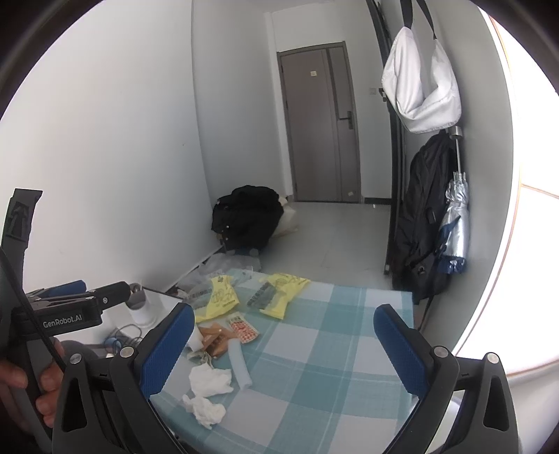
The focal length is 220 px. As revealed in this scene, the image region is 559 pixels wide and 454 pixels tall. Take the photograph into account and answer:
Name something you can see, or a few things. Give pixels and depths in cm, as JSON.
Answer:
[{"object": "cloth", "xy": [332, 349], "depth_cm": 30.7}, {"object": "tissues", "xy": [209, 380], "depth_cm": 25.5}]

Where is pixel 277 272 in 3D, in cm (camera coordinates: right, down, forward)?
(-4.5, 17.9, 131.2)

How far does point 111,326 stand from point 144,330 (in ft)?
0.706

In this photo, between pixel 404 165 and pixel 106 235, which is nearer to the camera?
pixel 106 235

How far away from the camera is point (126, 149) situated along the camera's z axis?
765 mm

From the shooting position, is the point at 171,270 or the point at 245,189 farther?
the point at 245,189

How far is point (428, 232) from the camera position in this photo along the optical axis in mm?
437

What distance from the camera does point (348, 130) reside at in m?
2.130

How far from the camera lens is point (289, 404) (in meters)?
0.230

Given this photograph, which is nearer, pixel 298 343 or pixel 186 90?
pixel 298 343

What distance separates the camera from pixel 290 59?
1.925m

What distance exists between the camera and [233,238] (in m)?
1.238

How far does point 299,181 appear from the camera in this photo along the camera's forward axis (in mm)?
2639

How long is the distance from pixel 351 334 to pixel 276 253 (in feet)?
4.031

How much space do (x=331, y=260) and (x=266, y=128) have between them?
1610mm

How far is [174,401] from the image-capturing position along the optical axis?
0.743 ft

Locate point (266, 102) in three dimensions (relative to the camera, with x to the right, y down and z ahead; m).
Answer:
(-0.214, -1.558, 2.013)

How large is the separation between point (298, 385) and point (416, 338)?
0.819ft
